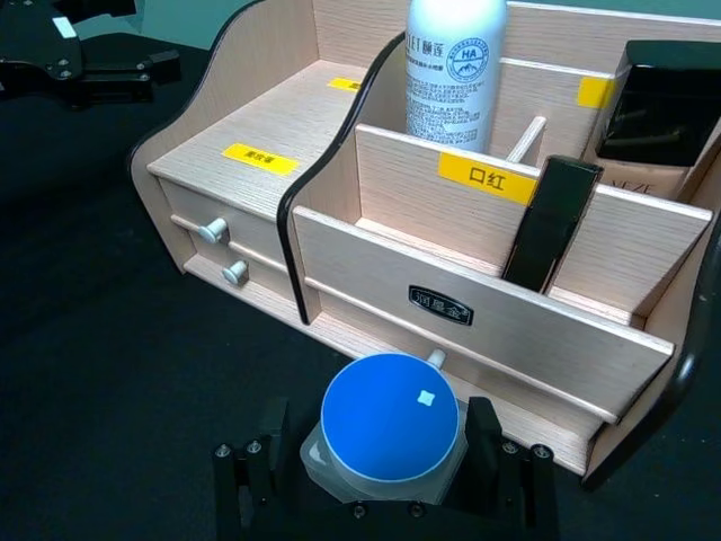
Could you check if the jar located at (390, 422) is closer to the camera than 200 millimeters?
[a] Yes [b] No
[a] Yes
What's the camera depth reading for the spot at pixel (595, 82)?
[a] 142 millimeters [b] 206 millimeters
[b] 206 millimeters
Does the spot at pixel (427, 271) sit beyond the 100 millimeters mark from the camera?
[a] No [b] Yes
[b] Yes
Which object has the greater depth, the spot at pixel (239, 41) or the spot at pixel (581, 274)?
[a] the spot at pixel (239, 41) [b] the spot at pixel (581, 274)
[a] the spot at pixel (239, 41)
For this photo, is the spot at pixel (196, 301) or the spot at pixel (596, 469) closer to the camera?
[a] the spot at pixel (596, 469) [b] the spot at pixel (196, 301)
[a] the spot at pixel (596, 469)
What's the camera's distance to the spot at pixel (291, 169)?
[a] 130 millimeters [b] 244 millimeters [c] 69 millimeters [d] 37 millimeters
[b] 244 millimeters
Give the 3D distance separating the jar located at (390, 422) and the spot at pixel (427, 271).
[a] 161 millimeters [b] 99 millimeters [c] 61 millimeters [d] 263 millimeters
[c] 61 millimeters
